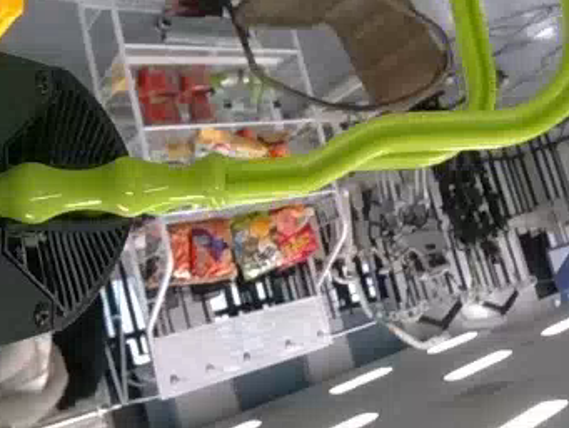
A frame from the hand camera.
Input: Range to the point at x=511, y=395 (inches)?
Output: 245.0
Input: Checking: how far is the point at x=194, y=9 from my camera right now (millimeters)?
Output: 2378
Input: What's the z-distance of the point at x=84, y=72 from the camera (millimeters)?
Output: 3112
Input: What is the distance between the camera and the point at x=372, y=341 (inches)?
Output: 453.5
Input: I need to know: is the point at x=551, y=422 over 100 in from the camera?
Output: Yes
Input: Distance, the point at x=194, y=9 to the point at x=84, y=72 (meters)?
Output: 0.957
